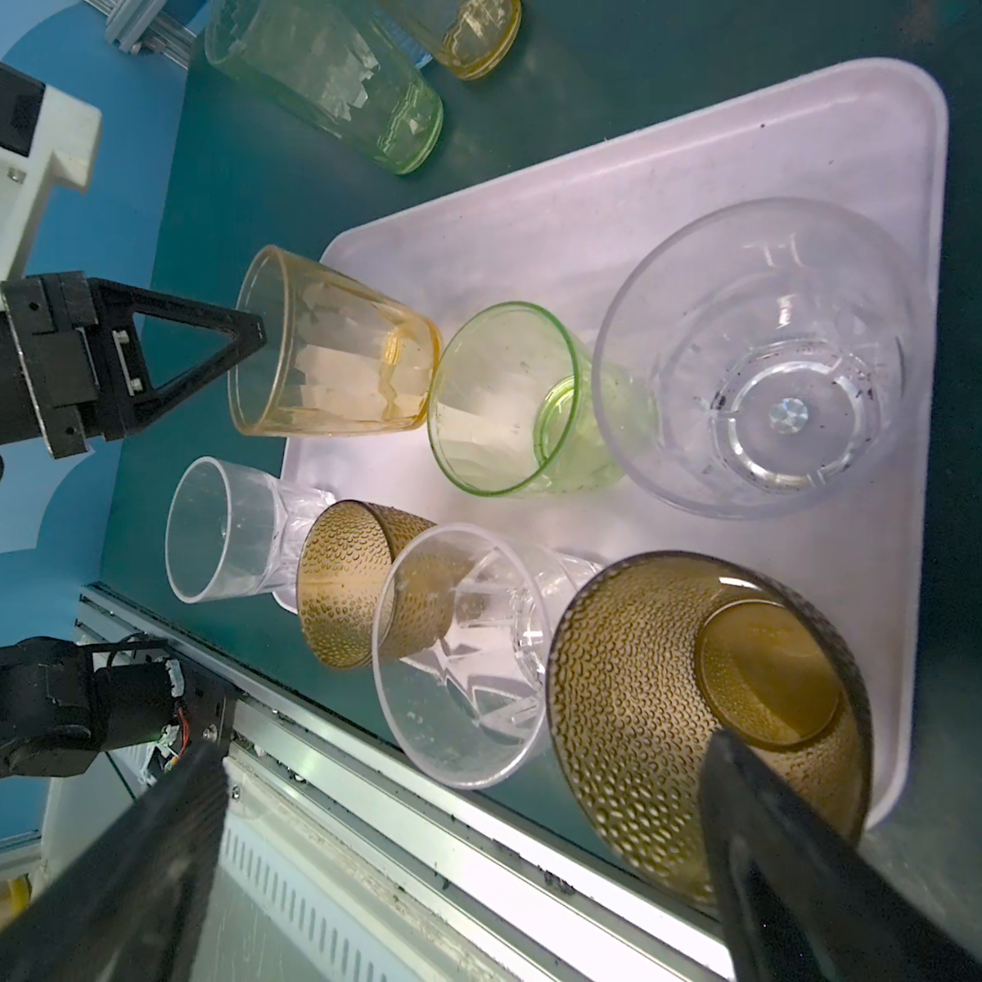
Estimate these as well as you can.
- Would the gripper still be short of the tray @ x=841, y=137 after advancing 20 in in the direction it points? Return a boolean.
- False
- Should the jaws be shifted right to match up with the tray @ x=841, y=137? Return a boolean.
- True
